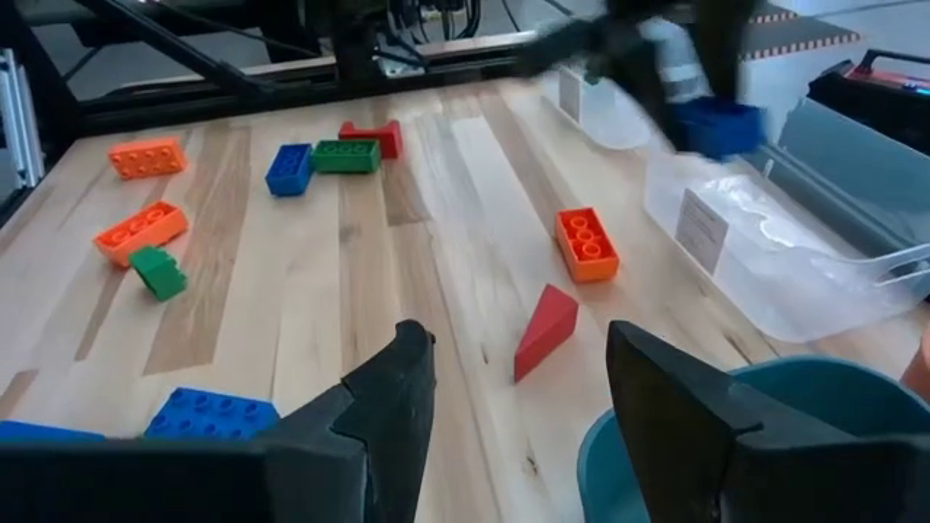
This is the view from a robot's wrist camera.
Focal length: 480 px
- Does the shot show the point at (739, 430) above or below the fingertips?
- The point at (739, 430) appears below the fingertips in the shot.
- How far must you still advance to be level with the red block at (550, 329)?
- Around 16.7 cm to go.
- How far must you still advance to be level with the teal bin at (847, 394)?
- Around 7.8 cm to go.
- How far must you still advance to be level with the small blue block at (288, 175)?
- Around 35.7 cm to go.
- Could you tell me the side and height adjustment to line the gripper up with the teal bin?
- Shift it 15.3 cm right and 6.9 cm down.
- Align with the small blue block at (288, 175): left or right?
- Looks like left.
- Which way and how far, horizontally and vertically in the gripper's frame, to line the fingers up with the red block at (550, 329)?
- Aligning the claw with the red block at (550, 329) in the gripper's frame takes 3.6 cm right and 8.4 cm down.
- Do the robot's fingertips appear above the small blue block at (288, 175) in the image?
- No.
